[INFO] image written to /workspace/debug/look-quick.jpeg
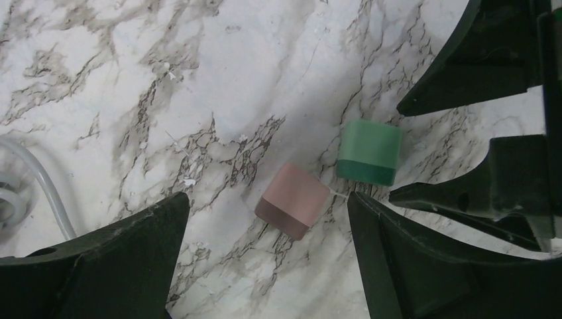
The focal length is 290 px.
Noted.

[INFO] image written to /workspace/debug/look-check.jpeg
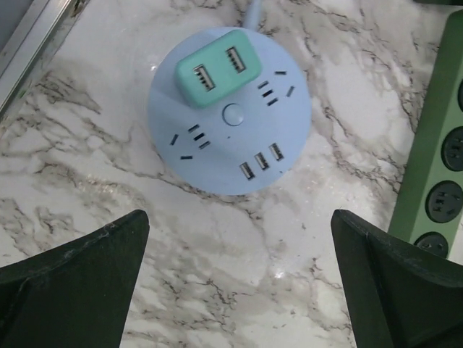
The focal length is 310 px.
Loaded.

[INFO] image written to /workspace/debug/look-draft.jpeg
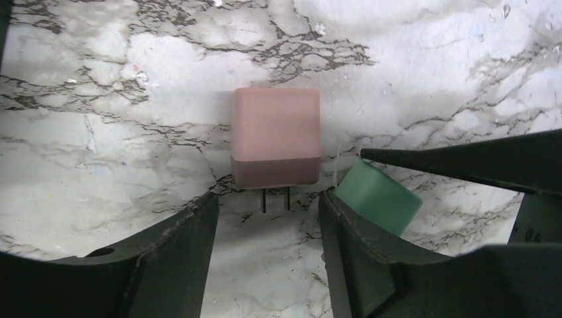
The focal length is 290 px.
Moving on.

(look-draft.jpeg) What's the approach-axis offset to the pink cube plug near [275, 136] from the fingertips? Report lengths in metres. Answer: 0.008
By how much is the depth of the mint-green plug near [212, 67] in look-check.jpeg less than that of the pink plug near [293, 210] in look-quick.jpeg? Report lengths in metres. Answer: 0.054
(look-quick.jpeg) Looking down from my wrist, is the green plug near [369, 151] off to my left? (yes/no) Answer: No.
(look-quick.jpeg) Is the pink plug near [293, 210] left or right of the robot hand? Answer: right
